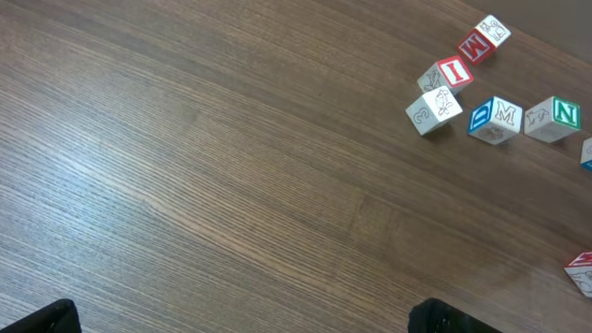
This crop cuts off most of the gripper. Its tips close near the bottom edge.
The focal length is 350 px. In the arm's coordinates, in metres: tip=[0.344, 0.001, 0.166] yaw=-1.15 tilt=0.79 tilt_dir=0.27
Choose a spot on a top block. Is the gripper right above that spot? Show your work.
Top block: at (490, 33)
Going straight down, the gripper lands at: (213, 312)
Offset right in the picture ≈ 0.265 m
Offset up in the picture ≈ 0.269 m
Picture right, in the arm's axes = (cos(yaw), sin(yaw)) = (cos(-1.15), sin(-1.15)) = (0.408, -0.913)
Picture up, in the arm's axes = (-sin(yaw), cos(yaw)) = (0.913, 0.408)
Move = offset right × picture right + offset up × picture up = 0.265 × (0.408, -0.913) + 0.269 × (0.913, 0.408) = (0.354, -0.132) m
Goal = tip + move = (0.344, 0.001) + (0.354, -0.132) = (0.698, -0.131) m
Length of the move = √(0.354² + (-0.132)²) = 0.378 m
Lined up (within 0.02 m)? 0.378 ≥ 0.02, so no
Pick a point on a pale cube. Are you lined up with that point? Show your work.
Pale cube: at (435, 107)
Going straight down, the gripper lands at: (213, 312)
Offset right in the picture ≈ 0.189 m
Offset up in the picture ≈ 0.176 m
Picture right, in the arm's axes = (cos(yaw), sin(yaw)) = (cos(-1.15), sin(-1.15)) = (0.408, -0.913)
Picture up, in the arm's axes = (-sin(yaw), cos(yaw)) = (0.913, 0.408)
Move = offset right × picture right + offset up × picture up = 0.189 × (0.408, -0.913) + 0.176 × (0.913, 0.408) = (0.238, -0.101) m
Goal = tip + move = (0.344, 0.001) + (0.238, -0.101) = (0.582, -0.100) m
Length of the move = √(0.238² + (-0.101)²) = 0.259 m
Lined up (within 0.02 m)? 0.259 ≥ 0.02, so no
